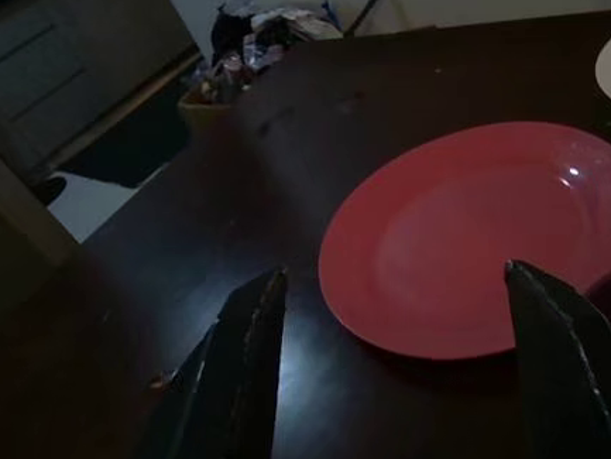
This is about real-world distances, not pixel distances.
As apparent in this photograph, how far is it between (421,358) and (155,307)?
24.3cm

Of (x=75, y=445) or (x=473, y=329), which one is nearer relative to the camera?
(x=473, y=329)

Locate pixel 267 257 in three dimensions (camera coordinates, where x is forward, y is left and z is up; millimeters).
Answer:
(458, 30, -22)

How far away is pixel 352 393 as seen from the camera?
0.325m

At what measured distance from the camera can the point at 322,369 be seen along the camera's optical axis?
348 mm

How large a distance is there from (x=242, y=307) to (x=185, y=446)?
2.9 centimetres

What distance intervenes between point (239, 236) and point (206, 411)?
43.0cm

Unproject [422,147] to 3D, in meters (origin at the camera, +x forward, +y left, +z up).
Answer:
(0.453, -0.094, 0.066)

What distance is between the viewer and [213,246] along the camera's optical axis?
50.7 cm

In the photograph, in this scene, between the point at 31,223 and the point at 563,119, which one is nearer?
the point at 563,119

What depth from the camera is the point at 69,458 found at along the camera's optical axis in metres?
0.389

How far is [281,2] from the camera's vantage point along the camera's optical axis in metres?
1.594

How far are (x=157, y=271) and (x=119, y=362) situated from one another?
9.6 cm

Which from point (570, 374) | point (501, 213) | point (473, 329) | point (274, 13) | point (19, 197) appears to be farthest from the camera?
point (274, 13)

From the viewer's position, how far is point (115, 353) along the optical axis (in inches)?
17.80

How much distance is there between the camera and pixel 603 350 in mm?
77

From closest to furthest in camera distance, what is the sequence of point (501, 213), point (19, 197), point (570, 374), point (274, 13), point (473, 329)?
point (570, 374)
point (473, 329)
point (501, 213)
point (19, 197)
point (274, 13)

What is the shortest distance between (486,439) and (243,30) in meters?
1.554

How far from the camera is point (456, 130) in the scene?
478 mm

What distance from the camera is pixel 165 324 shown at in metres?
0.451

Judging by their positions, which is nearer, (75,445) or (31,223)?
(75,445)

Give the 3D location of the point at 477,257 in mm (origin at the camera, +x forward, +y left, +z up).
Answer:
(360, -109, -18)

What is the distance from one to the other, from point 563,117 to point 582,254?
5.96 inches
